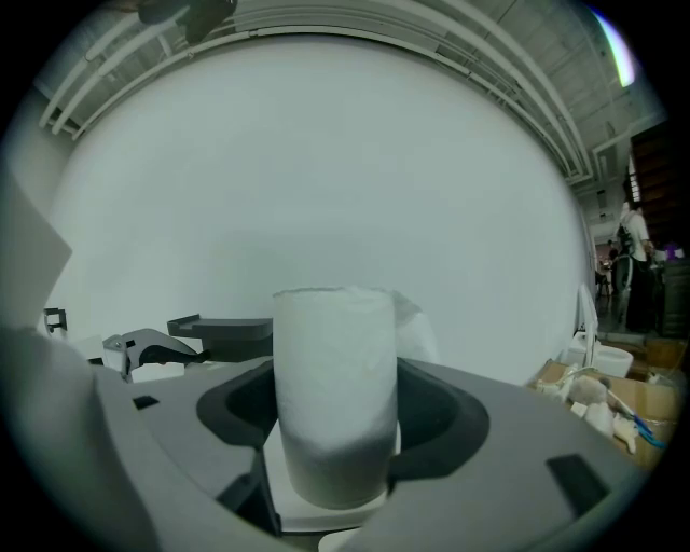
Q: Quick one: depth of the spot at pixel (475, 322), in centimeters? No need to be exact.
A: 37 centimeters
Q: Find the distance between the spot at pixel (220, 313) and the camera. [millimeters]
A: 265 millimeters
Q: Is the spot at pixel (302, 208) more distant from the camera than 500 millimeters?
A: no
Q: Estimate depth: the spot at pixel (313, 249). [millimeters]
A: 303 millimeters
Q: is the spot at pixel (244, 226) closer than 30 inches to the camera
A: yes
